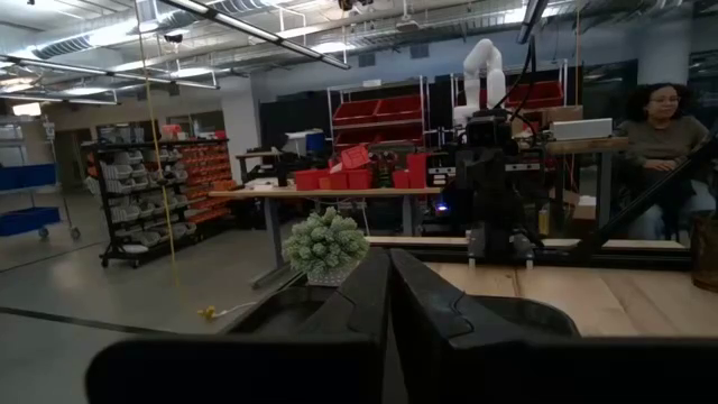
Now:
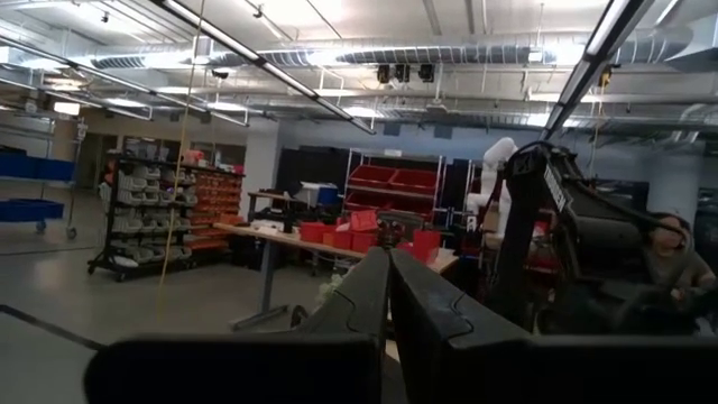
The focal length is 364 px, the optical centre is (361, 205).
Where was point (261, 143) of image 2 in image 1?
[237, 102]
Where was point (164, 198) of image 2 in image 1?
[153, 179]
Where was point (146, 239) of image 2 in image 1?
[148, 223]
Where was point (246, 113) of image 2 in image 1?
[213, 75]
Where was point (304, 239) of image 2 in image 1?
[301, 189]
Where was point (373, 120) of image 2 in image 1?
[344, 54]
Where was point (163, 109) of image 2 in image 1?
[126, 89]
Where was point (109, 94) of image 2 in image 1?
[65, 85]
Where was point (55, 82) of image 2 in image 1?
[5, 84]
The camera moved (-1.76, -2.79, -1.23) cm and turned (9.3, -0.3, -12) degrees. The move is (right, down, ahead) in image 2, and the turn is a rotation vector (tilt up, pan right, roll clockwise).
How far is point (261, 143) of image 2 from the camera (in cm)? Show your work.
Same point in image 1: (237, 102)
Lens distortion: small
Corrected for the turn = (237, 102) rotated by (-9.3, 0.3, 12) degrees = (261, 141)
Disparity in y = 141 - 143 = -2 px, too small to triangulate
Estimated depth: about 527.9 cm
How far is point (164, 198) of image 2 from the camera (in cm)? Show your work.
Same point in image 1: (153, 179)
Lens distortion: small
Corrected for the turn = (153, 179) rotated by (-9.3, 0.3, 12) degrees = (161, 196)
Disparity in x = 161 - 164 = -3 px, too small to triangulate
Estimated depth: about 372.8 cm
